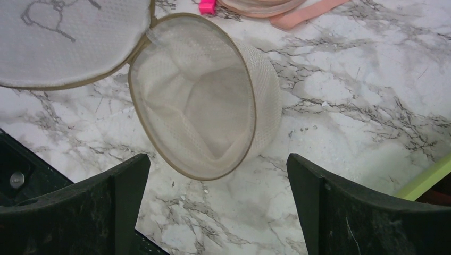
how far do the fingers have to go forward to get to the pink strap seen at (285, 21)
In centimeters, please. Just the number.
26.3

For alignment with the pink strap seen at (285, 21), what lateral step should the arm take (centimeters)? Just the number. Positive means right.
9.8

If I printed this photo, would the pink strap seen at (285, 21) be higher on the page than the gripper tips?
yes

